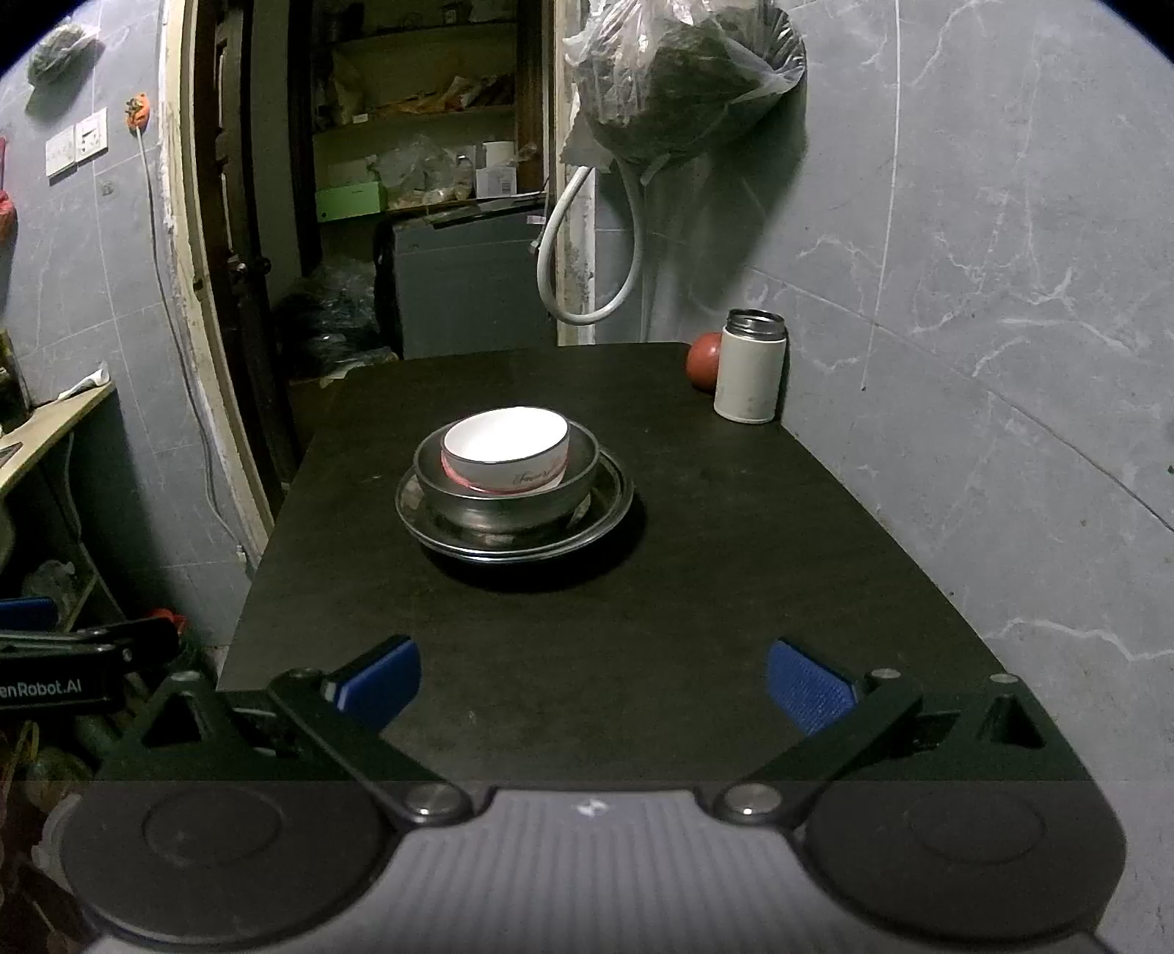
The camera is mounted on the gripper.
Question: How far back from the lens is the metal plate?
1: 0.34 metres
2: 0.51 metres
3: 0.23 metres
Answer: 1

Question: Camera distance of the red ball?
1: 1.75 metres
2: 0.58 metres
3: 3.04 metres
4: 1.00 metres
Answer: 2

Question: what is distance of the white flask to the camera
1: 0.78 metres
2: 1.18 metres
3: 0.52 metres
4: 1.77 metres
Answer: 3

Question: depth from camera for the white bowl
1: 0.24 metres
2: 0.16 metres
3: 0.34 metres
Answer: 3

